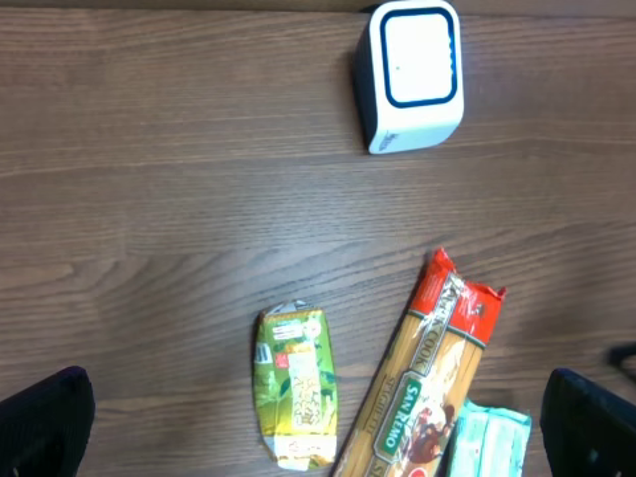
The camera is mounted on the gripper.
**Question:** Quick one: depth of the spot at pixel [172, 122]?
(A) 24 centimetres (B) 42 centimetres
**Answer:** (B)

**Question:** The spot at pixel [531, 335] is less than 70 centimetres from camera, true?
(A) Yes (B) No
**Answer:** (A)

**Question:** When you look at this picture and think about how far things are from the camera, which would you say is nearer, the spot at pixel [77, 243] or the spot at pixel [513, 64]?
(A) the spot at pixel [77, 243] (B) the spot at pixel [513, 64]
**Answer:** (A)

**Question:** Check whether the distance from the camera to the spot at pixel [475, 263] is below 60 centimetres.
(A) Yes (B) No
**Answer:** (A)

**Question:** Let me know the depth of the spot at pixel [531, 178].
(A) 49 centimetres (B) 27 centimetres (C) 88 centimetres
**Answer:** (A)

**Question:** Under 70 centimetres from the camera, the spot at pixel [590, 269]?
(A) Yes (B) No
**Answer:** (A)

